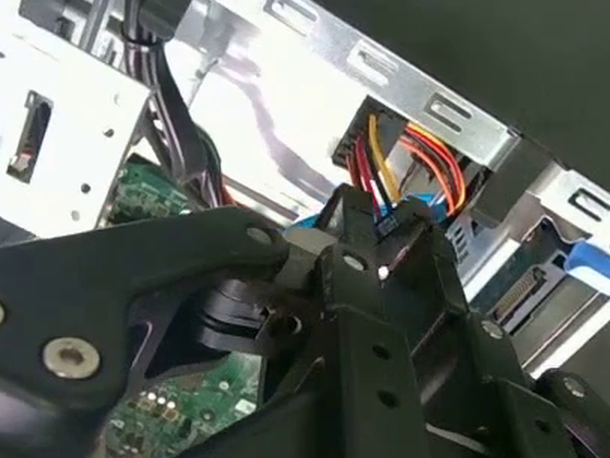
**Which of these is closer to the viewer: the surface at 446,311 or the surface at 398,346?
[A] the surface at 398,346
[B] the surface at 446,311**
A

**From where this photo was taken, how far away is the surface at 392,331?
[A] 51 mm
[B] 96 mm**
B

**Tell me the distance from the viewpoint to the surface at 60,239.
[A] 357 mm
[B] 176 mm
[C] 87 mm**
C

**Camera-to-surface at 603,329 range?
[A] 149 mm
[B] 81 mm
[C] 271 mm
[D] 45 mm**
C

**In terms of distance from the camera, does the surface at 301,325 exceed the surface at 92,186?
[A] Yes
[B] No**
B

**What's the distance between the surface at 92,186 and the surface at 446,311?
[A] 71 mm
[B] 262 mm
[C] 110 mm
[D] 170 mm**
C

